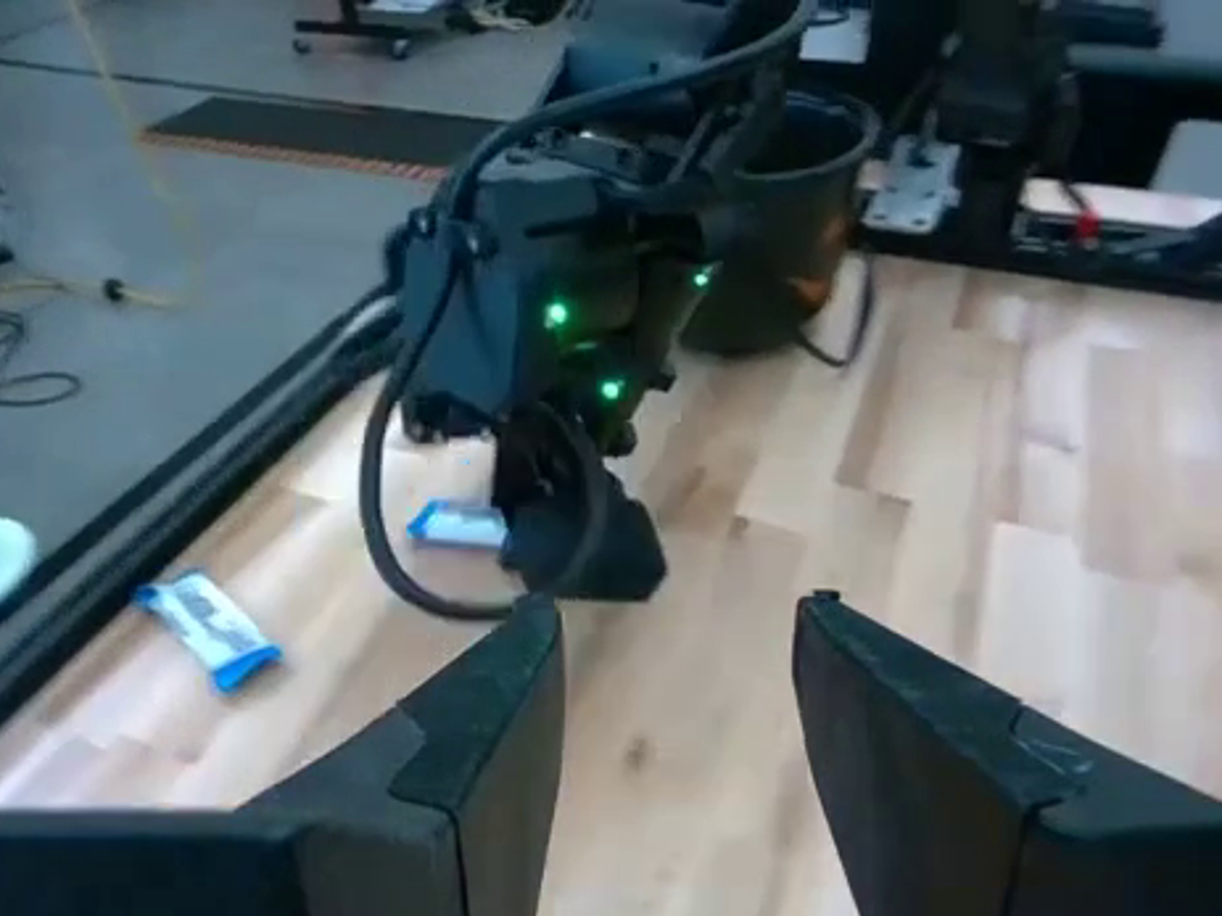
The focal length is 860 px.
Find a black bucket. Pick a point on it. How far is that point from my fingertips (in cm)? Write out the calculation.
Where the fingertips would meet: pixel (683, 632), depth ≈ 11.0 cm
Black bucket: pixel (774, 278), depth ≈ 52.7 cm
Ahead = object depth - fingertip depth = 52.7 - 11.0 = 41.7 cm
Right of the fingertips ≈ 9.5 cm
Down from the fingertips ≈ -14.6 cm
Straight-line distance = √(ahead² + right² + down²) = √(41.7² + 9.5² + (-14.6)²) = 45.2 cm
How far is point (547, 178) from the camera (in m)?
0.28
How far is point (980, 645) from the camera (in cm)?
39.8
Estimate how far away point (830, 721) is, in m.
0.09
